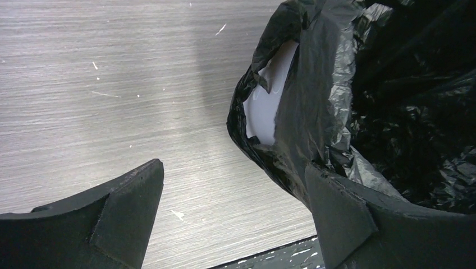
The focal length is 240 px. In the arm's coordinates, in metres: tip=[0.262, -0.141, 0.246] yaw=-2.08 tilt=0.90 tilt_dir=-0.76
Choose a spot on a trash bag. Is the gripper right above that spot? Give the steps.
Trash bag: at (367, 111)
Spot straight below the gripper: (191, 145)
Gap right in the image ≈ 0.223 m
Gap up in the image ≈ 0.049 m
Image right, in the arm's axes = (cos(yaw), sin(yaw)) = (cos(-2.08), sin(-2.08)) = (-0.487, -0.873)
Image up, in the arm's axes = (-sin(yaw), cos(yaw)) = (0.873, -0.487)
Move = gap right · image right + gap up · image up = 0.223 · (-0.487, -0.873) + 0.049 · (0.873, -0.487) = (-0.066, -0.219) m
New position = tip + move = (0.262, -0.141) + (-0.066, -0.219) = (0.196, -0.360) m
Distance to move = √((-0.066)² + (-0.219)²) = 0.229 m
Lined up (within 0.02 m)? 0.229 ≥ 0.02, so no
